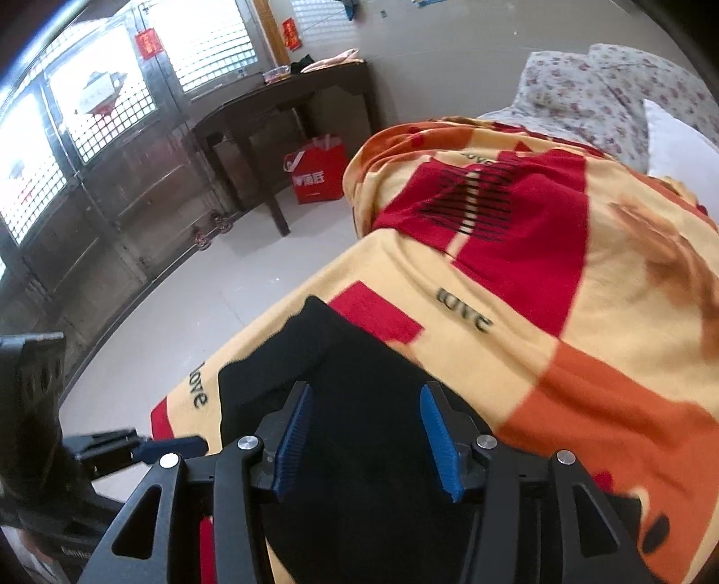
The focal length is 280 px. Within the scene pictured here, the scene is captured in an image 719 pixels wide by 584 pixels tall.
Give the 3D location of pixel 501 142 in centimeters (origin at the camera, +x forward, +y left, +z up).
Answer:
(38.5, -25.7, 32.4)

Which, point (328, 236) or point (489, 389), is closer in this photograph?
point (489, 389)

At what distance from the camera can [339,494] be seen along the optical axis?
13.1 centimetres

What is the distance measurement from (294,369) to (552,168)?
12.64 inches

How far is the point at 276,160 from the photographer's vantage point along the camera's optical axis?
1837 mm

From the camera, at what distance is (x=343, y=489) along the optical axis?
0.133m

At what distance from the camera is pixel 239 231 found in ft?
5.580

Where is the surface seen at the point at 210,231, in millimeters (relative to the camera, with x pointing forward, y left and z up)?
(1831, 1164, 675)

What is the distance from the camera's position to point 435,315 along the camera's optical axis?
217 mm

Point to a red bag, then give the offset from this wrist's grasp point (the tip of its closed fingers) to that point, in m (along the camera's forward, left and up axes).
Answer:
[317,178], offset (1.314, 0.255, 0.850)

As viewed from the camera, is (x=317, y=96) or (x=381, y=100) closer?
(x=381, y=100)

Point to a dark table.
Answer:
[286,103]

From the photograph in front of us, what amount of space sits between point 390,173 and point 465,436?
43.3cm

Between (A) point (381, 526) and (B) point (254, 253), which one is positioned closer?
(A) point (381, 526)

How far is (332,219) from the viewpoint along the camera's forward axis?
141.0 cm

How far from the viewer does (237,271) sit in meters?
1.388

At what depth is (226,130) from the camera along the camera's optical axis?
967 millimetres

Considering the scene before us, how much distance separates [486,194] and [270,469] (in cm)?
28.5

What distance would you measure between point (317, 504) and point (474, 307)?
17.9cm
